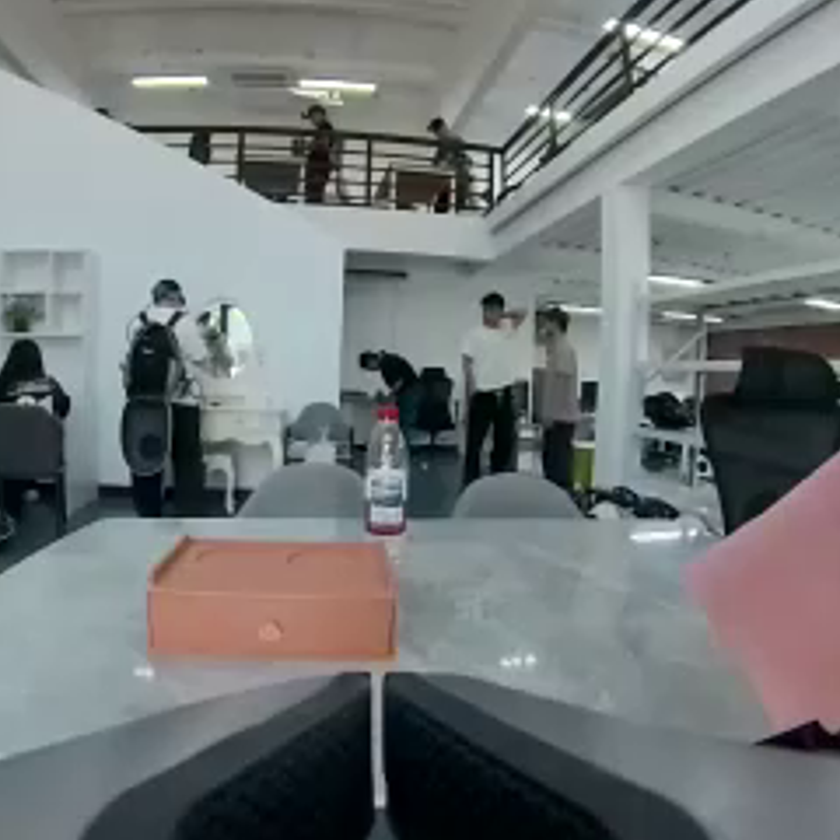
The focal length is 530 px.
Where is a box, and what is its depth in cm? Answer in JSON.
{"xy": [274, 593], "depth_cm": 48.8}
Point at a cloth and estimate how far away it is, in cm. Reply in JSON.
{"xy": [831, 579], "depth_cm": 18.5}
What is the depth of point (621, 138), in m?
3.004
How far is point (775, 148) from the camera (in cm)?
266.4
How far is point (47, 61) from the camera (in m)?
5.056
